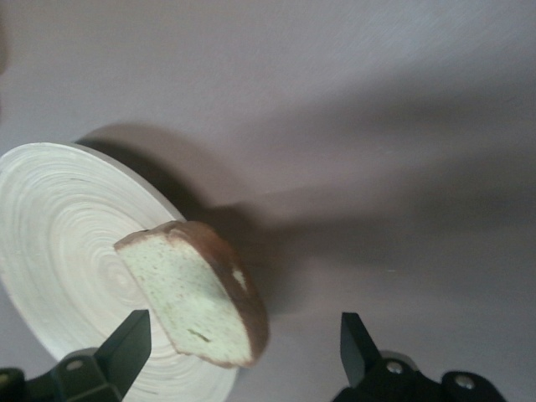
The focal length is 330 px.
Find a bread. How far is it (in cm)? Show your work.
Position in the image: (197, 305)
Edge pixels: (159, 226), (245, 366)
Apparent size = √((245 − 159)² + (366 − 226)²) = 164 px
Physical size ≈ 11.3 cm
Distance from the camera = focal length × physical size / apparent size = 330 × 11.3 / 164 = 22.7 cm
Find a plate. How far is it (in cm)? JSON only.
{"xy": [59, 252], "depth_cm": 35.9}
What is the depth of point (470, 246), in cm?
19.7
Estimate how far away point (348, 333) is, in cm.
13.1
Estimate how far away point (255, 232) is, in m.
0.256
